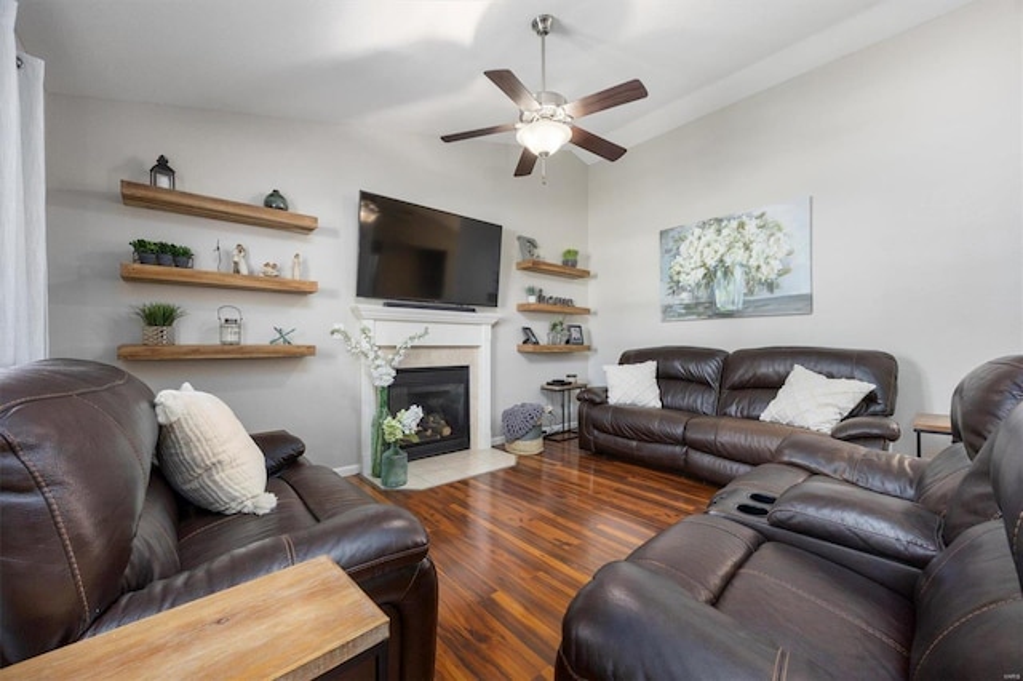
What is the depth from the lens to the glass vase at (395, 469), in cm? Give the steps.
Edge pixels: (394, 444), (393, 489)
True span across the view ≈ 31.6 cm
Span in pixels = √((394 − 393)² + (489 − 444)²) = 45 px
Focal length ≈ 400 px
Distance = focal length × true span ÷ span in pixels = 400 × 31.6 ÷ 45 = 280.9 cm
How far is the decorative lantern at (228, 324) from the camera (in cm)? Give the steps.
Edge pixels: (229, 304), (229, 344)
True span across the view ≈ 26.2 cm
Span in pixels = 344 − 304 = 40 px
Distance = focal length × true span ÷ span in pixels = 400 × 26.2 ÷ 40 = 262.0 cm
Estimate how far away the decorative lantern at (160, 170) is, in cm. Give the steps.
Edge pixels: (162, 154), (162, 188)
True span across the view ≈ 19.8 cm
Span in pixels = 188 − 154 = 34 px
Distance = focal length × true span ÷ span in pixels = 400 × 19.8 ÷ 34 = 232.9 cm
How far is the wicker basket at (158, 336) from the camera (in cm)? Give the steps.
Edge pixels: (141, 335), (175, 335)
True span across the view ≈ 19.3 cm
Span in pixels = 175 − 141 = 34 px
Distance = focal length × true span ÷ span in pixels = 400 × 19.3 ÷ 34 = 227.1 cm
